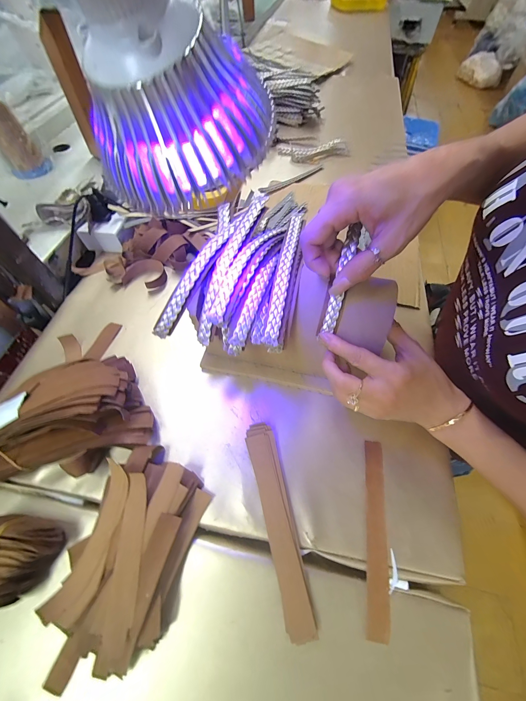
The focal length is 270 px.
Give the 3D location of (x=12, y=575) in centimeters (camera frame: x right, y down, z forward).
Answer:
(-20.1, 18.0, 21.4)

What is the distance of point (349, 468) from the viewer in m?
0.289

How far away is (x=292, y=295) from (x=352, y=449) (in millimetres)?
182

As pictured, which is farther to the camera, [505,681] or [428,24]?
[428,24]

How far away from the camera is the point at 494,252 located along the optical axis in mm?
220

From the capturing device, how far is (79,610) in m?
0.201

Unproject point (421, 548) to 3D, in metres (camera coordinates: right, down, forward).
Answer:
(0.151, 0.189, 0.254)

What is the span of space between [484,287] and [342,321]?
12.5 centimetres

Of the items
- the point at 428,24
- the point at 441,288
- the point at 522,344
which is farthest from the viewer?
the point at 428,24

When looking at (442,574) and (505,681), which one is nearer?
(442,574)

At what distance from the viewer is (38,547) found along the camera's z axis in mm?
225

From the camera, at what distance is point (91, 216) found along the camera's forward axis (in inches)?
16.63

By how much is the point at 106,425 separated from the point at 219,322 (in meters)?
0.164

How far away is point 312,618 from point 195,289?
30.9 centimetres

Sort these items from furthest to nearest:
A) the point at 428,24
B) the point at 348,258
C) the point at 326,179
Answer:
the point at 428,24 > the point at 326,179 > the point at 348,258

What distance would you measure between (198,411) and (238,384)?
0.058 m

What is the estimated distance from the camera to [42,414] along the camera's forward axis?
0.795 feet

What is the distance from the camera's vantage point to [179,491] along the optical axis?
0.813ft

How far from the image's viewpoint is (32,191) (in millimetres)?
493

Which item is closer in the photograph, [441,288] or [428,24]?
[441,288]

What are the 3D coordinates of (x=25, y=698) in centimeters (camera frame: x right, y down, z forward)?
(-18.4, 27.1, 20.8)

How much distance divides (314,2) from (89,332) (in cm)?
195.6

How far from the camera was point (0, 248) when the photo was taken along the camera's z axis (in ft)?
1.010
